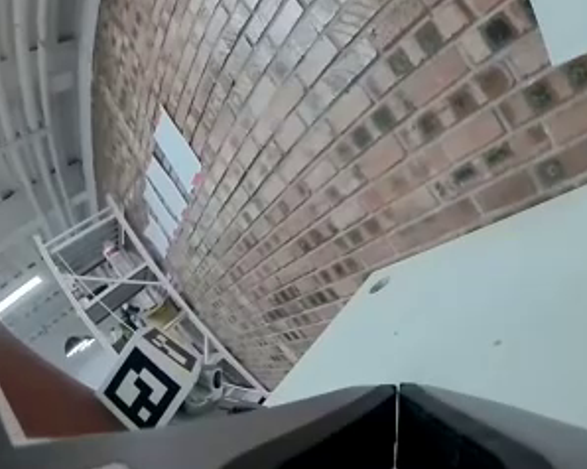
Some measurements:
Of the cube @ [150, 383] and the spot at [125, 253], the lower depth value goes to the cube @ [150, 383].
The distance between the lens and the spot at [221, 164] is 1005 mm.
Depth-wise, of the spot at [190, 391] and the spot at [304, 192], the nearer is the spot at [190, 391].
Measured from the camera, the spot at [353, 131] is 598 mm away.
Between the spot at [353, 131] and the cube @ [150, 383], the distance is 553 mm.
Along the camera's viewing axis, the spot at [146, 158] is 1448 mm out.
